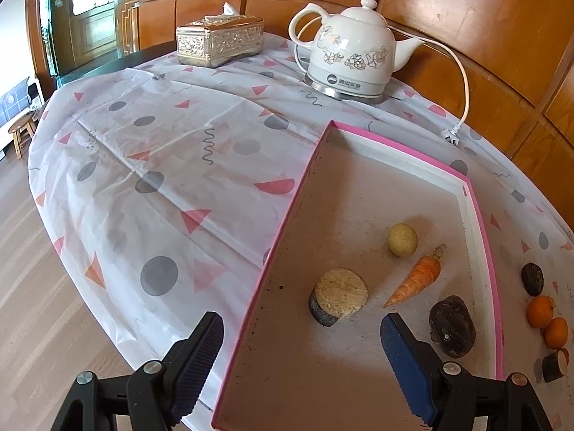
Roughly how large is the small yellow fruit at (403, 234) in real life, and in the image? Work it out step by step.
True span ≈ 2.7 cm
Opposite edges: (403, 223), (403, 257)
Span in the image = 257 - 223 = 34 px
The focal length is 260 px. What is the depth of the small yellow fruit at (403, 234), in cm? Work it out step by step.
Distance = focal length × true span / span in the image = 260 × 2.7 / 34 = 20.6 cm
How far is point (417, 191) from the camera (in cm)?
26.2
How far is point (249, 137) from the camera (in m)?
0.27
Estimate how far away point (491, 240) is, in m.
0.26
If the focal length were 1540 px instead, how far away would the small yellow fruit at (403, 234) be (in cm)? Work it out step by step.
Distance = focal length × true span / span in the image = 1540 × 2.7 / 34 = 122.3 cm
